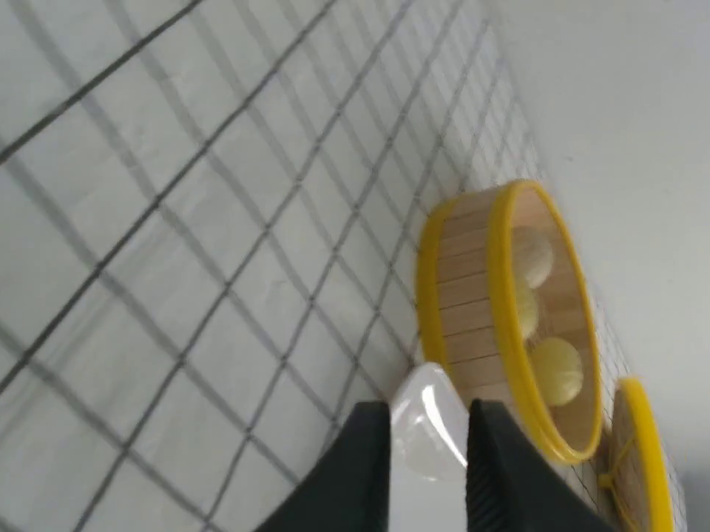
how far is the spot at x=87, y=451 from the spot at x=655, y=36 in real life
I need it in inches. 26.0 in
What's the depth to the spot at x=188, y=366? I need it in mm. 288 mm
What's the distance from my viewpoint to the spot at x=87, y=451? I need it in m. 0.239 m
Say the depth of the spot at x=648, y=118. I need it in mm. 712 mm
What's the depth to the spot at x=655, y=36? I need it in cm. 66.9 cm
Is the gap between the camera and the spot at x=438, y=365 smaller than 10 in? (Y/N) N
